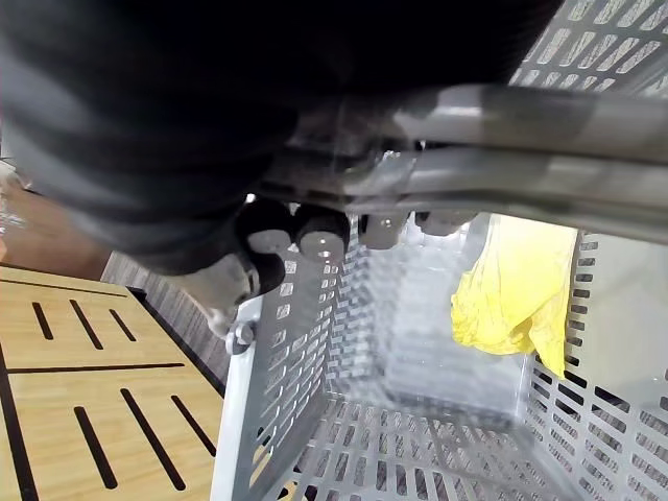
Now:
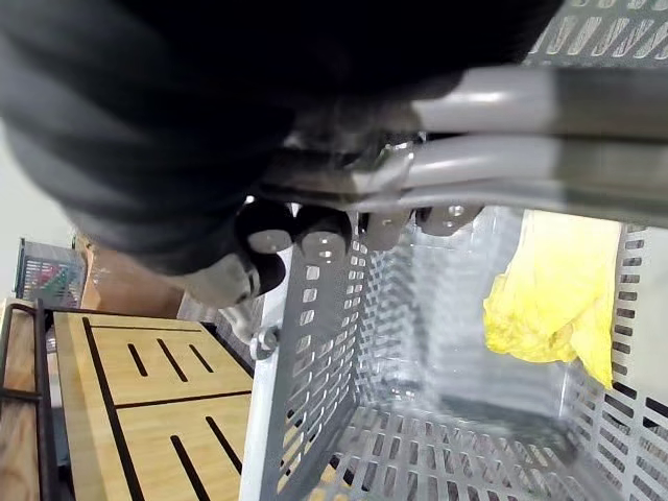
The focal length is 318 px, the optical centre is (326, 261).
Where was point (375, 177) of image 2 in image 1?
moved
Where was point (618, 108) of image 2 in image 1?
on the gripper
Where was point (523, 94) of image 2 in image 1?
moved
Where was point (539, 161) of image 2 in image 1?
moved
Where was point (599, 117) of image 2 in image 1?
on the gripper
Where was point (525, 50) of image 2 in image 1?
on the gripper
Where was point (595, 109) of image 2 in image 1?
on the gripper
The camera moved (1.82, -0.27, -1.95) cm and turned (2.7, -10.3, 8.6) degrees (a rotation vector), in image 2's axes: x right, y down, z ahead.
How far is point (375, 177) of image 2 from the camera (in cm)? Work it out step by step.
In image 1: it moved, so can't triangulate
Depth ≈ 7.1 cm
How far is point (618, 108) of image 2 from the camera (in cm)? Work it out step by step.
In image 1: it moves with the camera, so can't triangulate
Depth ≈ 4.9 cm
